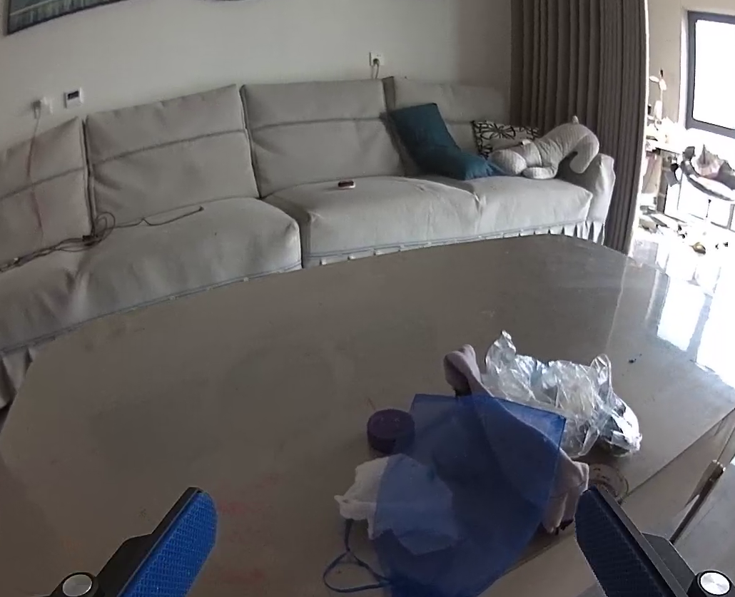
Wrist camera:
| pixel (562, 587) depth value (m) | 0.35 |
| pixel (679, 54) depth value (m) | 2.84 |
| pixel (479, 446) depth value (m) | 0.32 |
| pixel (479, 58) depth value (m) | 2.48 |
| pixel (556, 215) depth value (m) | 1.91 |
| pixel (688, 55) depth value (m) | 2.85 |
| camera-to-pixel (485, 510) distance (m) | 0.29 |
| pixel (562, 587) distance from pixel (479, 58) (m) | 2.88 |
